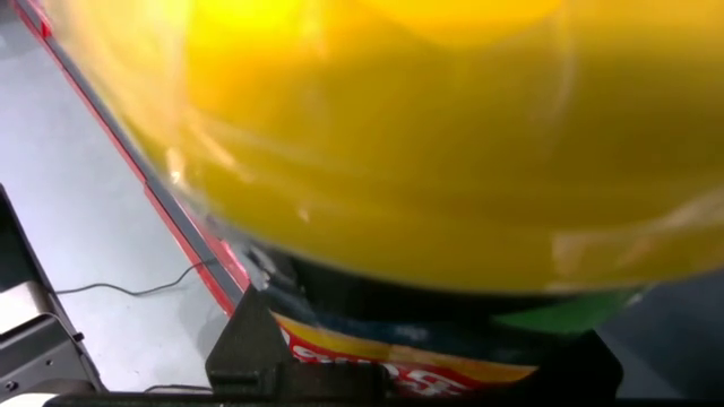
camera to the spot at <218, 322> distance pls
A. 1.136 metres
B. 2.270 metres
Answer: A
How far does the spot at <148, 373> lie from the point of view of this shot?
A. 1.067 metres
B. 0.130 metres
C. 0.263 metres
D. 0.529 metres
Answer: A
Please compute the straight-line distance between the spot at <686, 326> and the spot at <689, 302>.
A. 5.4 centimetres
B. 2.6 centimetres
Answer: B
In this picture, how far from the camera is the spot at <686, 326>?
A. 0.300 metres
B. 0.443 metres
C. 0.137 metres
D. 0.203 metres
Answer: A
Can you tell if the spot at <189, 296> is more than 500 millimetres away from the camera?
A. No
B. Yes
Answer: B
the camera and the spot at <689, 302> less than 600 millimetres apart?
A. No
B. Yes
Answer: B
